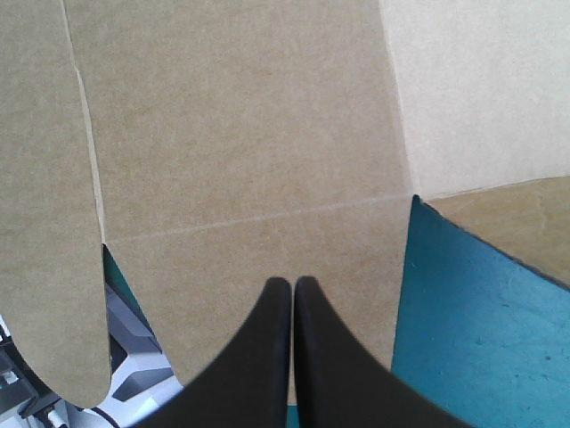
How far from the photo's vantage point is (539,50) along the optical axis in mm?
192

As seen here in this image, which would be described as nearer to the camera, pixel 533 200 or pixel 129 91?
pixel 533 200

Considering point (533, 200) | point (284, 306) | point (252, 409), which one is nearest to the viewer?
point (252, 409)

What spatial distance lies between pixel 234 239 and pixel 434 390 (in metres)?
0.12

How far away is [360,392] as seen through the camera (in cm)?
6.8

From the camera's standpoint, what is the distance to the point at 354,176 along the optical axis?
0.21 meters

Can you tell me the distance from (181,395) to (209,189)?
0.570ft

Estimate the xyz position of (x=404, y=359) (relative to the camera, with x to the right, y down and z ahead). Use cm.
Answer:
(5.9, 8.1, 21.7)

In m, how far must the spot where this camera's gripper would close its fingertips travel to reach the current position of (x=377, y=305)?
0.10

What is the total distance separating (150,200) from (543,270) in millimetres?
200

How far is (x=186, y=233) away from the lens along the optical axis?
0.801 ft

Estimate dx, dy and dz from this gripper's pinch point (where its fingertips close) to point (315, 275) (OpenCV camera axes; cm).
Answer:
(1.4, 0.8, 9.6)

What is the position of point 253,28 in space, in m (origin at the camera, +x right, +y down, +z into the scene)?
(-0.015, -0.082, 0.220)

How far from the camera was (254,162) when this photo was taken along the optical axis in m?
0.23

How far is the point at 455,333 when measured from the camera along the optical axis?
0.21 metres

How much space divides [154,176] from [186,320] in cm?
8.3

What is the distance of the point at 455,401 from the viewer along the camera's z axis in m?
0.21

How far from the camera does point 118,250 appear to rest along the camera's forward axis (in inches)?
10.30

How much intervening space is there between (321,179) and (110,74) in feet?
0.46

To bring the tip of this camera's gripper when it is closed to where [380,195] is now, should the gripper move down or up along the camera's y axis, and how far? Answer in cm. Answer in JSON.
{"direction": "up", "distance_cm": 3.1}

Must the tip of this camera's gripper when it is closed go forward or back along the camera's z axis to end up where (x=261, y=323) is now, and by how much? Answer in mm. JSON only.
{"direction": "back", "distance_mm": 30}

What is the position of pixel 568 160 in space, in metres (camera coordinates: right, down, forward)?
(0.123, -0.014, 0.192)

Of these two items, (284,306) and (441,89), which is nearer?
(284,306)

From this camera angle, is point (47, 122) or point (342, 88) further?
point (47, 122)

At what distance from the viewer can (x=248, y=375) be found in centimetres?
7.4

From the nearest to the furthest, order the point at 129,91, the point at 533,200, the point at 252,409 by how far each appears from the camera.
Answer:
the point at 252,409
the point at 533,200
the point at 129,91

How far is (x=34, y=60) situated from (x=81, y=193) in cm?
8.8
